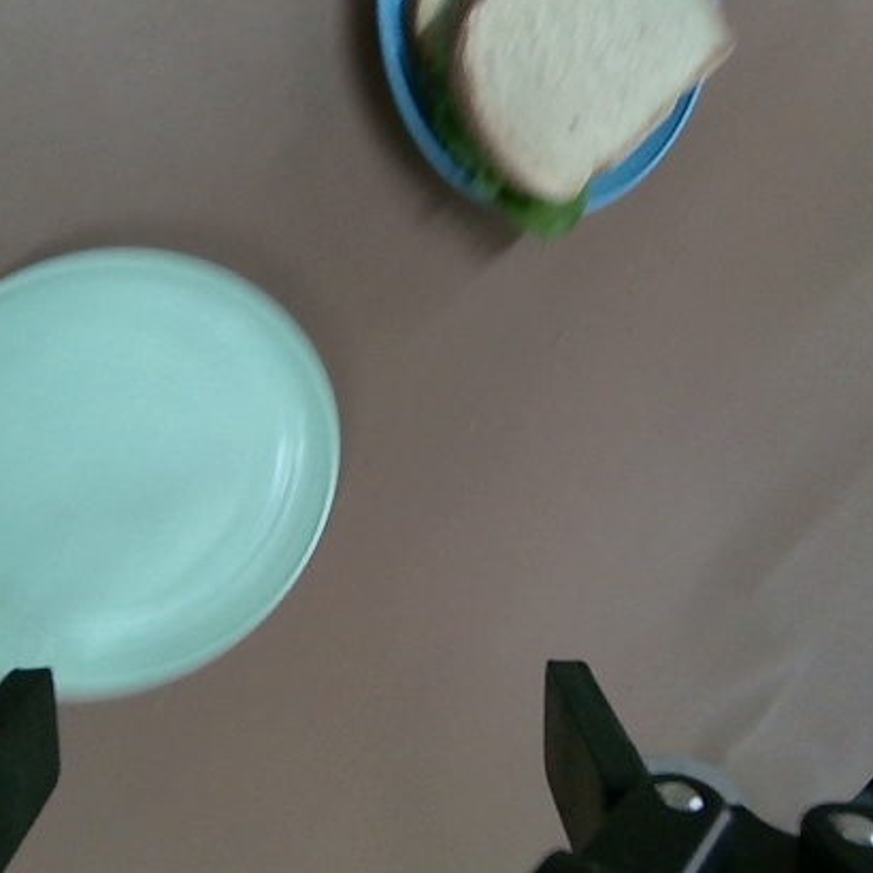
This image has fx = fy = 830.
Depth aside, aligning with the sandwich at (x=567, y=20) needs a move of 9.9 cm to the right and 19.5 cm up.
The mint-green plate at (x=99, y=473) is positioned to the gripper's left.
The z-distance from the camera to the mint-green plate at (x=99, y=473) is 36.9 cm.
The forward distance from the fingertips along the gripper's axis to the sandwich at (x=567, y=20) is 20.4 cm.
